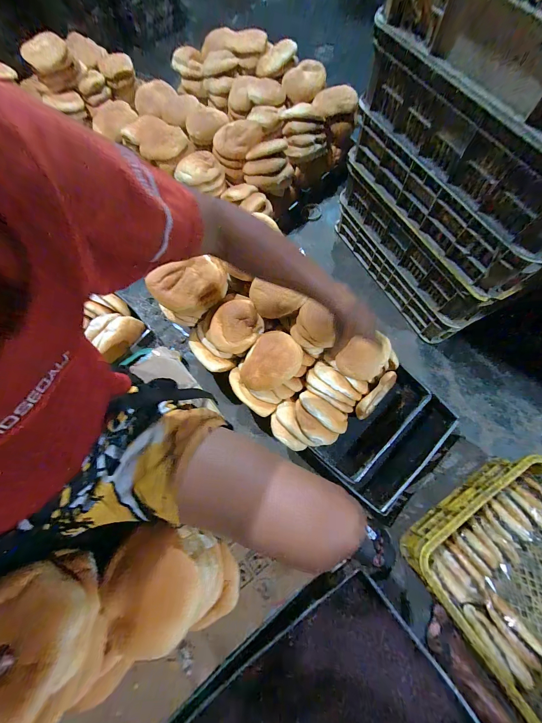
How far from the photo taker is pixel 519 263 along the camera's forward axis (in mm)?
560

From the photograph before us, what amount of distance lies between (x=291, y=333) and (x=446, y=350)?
1.881 feet

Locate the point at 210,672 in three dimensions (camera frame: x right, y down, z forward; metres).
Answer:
(-0.100, 0.513, 0.446)

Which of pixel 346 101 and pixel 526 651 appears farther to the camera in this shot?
pixel 346 101

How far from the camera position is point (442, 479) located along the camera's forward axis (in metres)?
0.789

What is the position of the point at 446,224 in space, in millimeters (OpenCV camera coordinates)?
(425, -332, 653)

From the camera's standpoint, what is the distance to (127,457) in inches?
15.06

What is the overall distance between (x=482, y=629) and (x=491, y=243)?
2.894 ft

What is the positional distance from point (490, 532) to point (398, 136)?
1005 mm

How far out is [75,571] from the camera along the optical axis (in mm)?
402

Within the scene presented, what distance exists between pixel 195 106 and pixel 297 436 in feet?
4.372

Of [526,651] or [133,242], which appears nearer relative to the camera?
[133,242]

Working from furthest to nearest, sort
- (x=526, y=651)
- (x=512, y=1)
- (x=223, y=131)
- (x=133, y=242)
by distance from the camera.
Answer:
1. (x=223, y=131)
2. (x=526, y=651)
3. (x=512, y=1)
4. (x=133, y=242)

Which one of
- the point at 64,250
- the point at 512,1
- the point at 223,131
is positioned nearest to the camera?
the point at 64,250

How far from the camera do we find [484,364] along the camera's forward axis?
91.3 cm

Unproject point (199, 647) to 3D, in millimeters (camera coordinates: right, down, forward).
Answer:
(-124, 492, 466)

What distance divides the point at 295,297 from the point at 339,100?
0.962 meters

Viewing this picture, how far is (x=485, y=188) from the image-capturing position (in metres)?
0.549

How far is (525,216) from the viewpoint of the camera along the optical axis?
0.512 m

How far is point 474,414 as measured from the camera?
2.813 feet

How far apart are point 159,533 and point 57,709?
249mm

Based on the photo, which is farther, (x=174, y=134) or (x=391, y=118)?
(x=174, y=134)

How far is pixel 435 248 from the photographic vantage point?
71.2 centimetres
